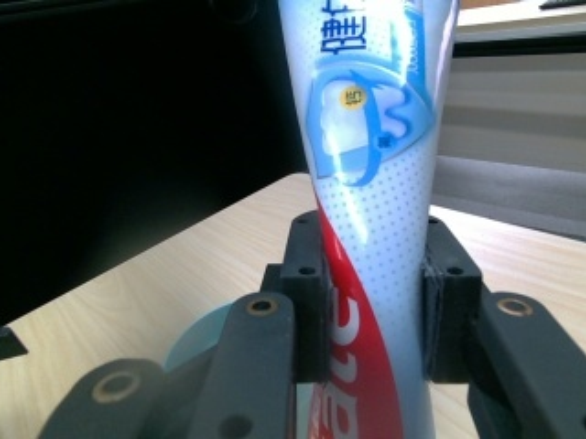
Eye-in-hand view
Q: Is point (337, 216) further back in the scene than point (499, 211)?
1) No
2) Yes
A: 1) No
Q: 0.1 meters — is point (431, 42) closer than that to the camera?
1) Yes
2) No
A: 1) Yes
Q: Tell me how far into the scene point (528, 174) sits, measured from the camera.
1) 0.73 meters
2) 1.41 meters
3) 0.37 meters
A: 2) 1.41 meters
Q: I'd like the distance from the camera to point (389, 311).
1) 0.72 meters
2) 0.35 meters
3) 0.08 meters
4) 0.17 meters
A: 3) 0.08 meters
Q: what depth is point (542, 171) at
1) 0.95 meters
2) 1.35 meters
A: 2) 1.35 meters
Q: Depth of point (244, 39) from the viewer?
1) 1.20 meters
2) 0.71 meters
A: 1) 1.20 meters
